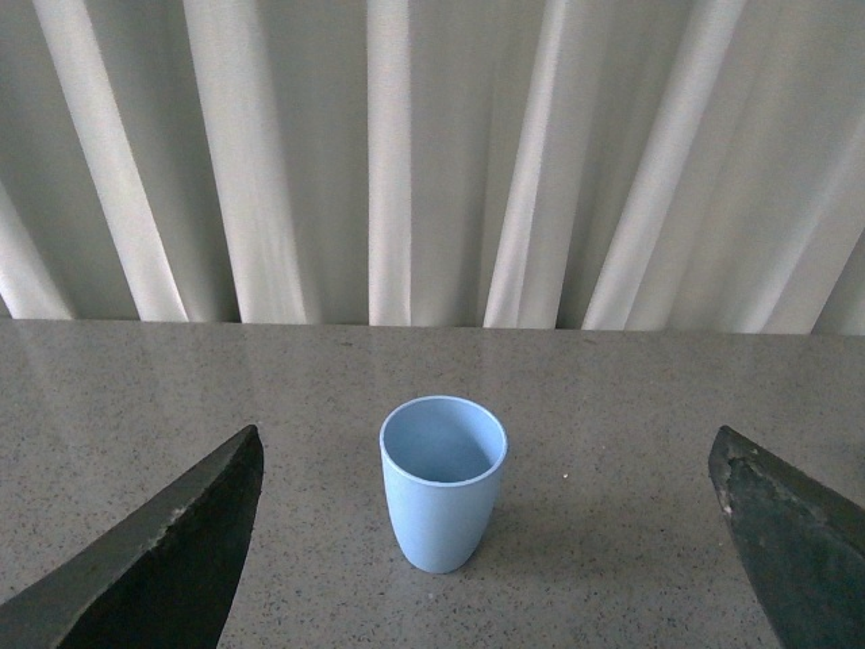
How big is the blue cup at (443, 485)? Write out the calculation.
Real span ≈ 12.0 cm
Edge pixels: (443, 396), (443, 572)
Span in the image = 572 − 396 = 176 px
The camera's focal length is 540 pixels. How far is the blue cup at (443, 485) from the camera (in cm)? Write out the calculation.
Distance from the camera = focal length × real span / span in the image = 540 × 12.0 / 176 = 36.8 cm
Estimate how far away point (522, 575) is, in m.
0.38
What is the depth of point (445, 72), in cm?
49.9
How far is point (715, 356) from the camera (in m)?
0.62
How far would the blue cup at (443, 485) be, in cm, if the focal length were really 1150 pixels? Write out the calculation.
Distance from the camera = focal length × real span / span in the image = 1150 × 12.0 / 176 = 78.4 cm
